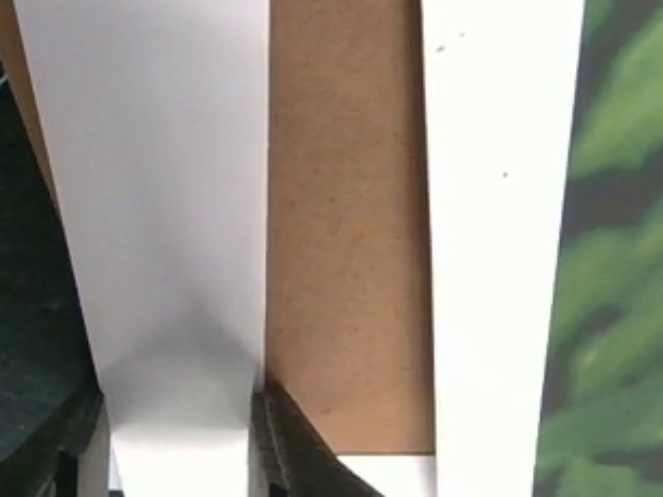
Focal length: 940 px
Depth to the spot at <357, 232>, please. Around 0.12 m
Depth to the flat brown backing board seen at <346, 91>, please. Around 0.10 m
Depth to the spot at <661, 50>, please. Around 0.10 m
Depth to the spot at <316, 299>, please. Around 0.13 m
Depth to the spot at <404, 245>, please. Around 0.12 m
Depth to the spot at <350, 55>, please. Around 0.10 m
